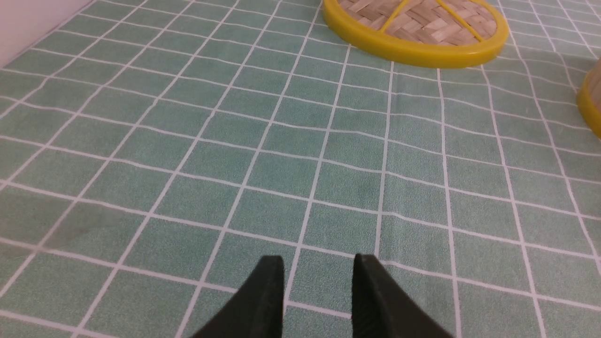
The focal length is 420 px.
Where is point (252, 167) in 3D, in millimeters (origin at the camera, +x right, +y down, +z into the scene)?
(-38, -5, 321)

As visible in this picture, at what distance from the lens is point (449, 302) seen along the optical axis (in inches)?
9.97

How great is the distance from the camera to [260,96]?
390mm

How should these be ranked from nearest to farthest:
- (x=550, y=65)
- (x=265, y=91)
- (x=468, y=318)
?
(x=468, y=318), (x=265, y=91), (x=550, y=65)

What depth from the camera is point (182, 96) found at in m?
0.38

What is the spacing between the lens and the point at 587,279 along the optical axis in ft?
0.91

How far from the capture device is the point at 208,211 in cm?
28.6

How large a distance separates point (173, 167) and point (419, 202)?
183mm

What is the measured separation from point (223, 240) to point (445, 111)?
249 millimetres

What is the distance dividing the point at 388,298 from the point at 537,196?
0.29 meters

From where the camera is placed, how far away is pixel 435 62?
456mm

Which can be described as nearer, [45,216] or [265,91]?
[45,216]

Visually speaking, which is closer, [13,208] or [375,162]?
[13,208]

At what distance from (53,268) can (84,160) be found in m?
0.09

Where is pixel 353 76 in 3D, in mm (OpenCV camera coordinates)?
(51, -99, 431)

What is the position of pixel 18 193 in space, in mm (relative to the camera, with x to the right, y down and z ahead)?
(-188, 13, 282)

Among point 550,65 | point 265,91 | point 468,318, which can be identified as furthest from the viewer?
point 550,65

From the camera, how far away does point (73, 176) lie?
297mm

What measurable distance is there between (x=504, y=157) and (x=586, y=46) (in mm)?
300

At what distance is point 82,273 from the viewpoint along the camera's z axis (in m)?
0.24

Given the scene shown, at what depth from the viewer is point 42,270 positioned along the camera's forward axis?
24.4cm

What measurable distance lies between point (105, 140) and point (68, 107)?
57 millimetres
